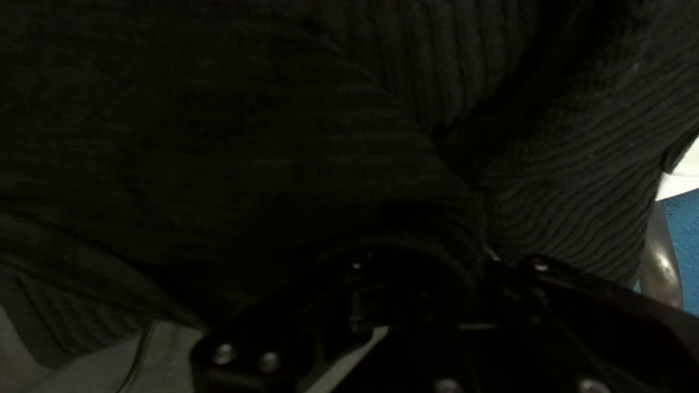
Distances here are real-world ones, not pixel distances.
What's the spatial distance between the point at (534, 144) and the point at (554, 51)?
3.1 cm
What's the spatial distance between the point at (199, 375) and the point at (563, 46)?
14.1 cm
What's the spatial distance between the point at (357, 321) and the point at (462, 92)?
8.4 cm
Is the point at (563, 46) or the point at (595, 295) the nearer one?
the point at (595, 295)
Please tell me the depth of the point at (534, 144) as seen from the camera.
13.6 cm
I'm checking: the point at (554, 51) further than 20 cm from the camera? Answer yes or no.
no
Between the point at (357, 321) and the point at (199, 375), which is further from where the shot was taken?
the point at (357, 321)
